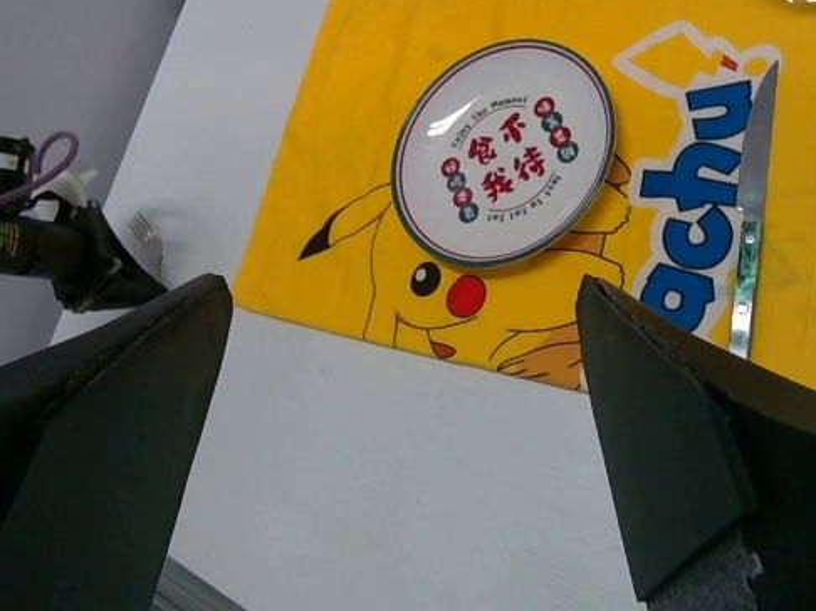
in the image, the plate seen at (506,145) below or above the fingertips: above
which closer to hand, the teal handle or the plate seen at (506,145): the teal handle
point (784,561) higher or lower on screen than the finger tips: lower
